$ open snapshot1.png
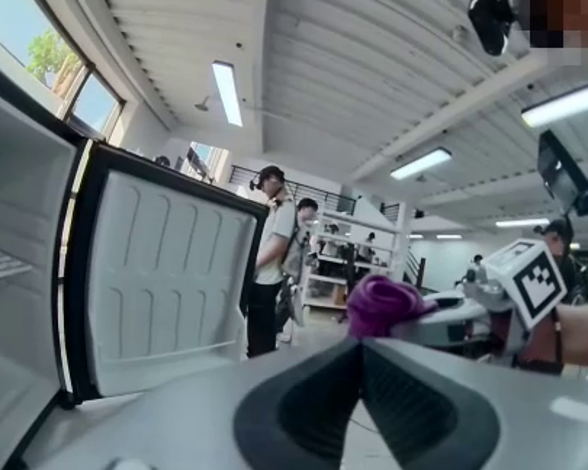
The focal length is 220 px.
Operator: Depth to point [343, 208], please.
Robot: approx. 14.3 feet
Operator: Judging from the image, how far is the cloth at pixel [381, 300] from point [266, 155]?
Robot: approx. 13.8 feet
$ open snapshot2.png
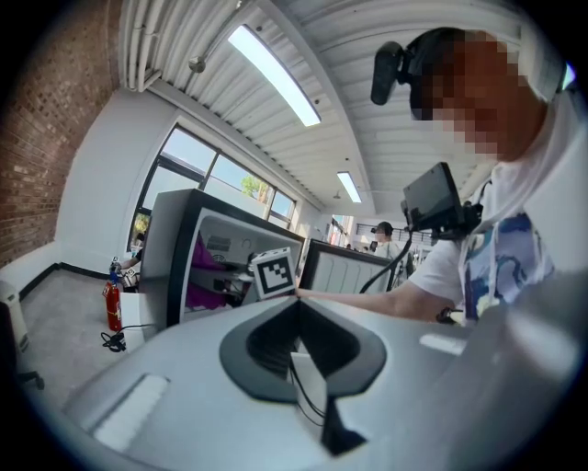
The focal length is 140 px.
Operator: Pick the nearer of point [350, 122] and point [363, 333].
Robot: point [363, 333]
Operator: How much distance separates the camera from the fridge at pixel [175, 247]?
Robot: approx. 0.5 feet
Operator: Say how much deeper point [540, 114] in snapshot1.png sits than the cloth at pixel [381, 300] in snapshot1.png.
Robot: approx. 2.1 feet
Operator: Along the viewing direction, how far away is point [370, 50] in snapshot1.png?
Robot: approx. 4.7 feet
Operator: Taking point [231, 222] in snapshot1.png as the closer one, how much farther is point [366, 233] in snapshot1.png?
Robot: approx. 12.0 feet
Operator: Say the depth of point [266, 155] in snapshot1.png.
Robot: approx. 13.3 feet
